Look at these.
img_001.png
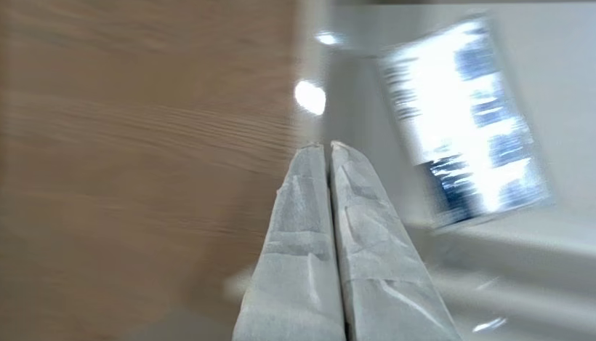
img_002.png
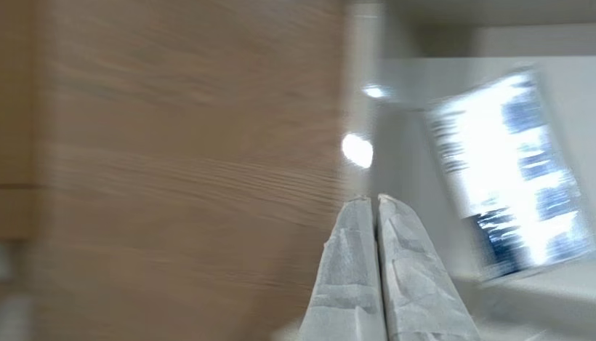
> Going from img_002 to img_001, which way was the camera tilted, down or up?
down
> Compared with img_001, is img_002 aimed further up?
yes
